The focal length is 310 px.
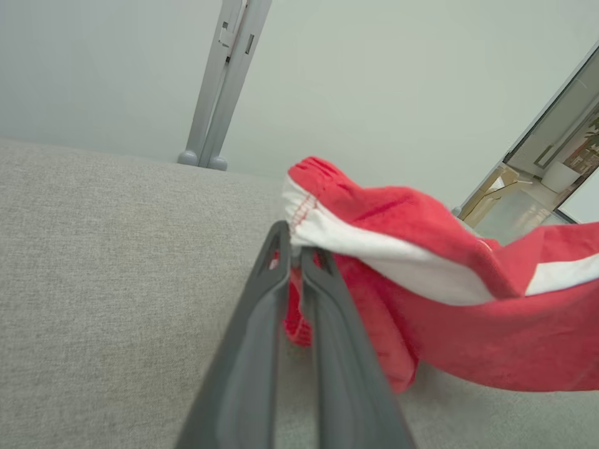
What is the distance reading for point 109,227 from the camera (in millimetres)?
232

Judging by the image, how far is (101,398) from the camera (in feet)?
0.492

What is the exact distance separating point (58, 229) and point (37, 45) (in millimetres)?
433

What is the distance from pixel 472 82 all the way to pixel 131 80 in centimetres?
82.3

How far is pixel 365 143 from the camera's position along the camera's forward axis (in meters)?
0.809

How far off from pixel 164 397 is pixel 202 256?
110 mm

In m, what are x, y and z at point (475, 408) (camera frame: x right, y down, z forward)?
(0.145, 0.151, 0.254)

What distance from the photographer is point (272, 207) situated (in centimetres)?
35.8

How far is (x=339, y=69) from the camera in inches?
25.53

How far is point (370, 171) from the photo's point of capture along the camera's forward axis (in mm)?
887

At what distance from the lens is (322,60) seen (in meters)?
0.622

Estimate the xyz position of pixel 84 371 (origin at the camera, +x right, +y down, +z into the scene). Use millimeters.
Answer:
(-113, 78, 155)

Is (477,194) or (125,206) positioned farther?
(477,194)

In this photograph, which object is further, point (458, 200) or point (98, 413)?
point (458, 200)

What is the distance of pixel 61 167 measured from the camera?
27.2cm

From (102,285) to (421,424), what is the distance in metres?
0.241

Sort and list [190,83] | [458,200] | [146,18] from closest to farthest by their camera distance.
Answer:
[146,18]
[190,83]
[458,200]
